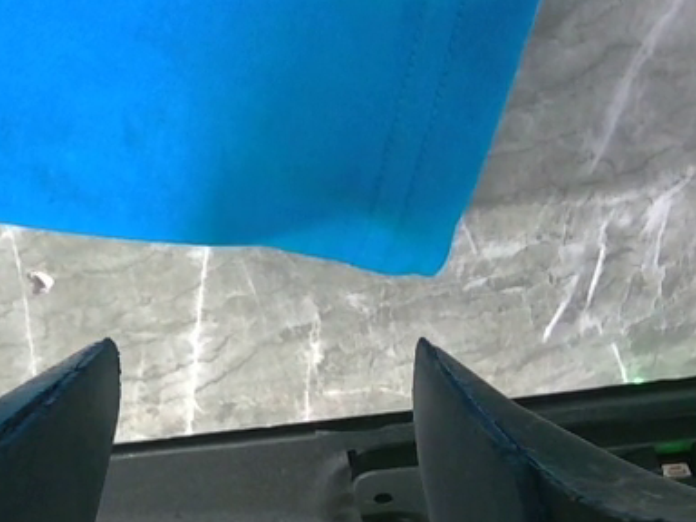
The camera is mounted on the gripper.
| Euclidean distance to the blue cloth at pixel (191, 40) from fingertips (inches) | 3 |
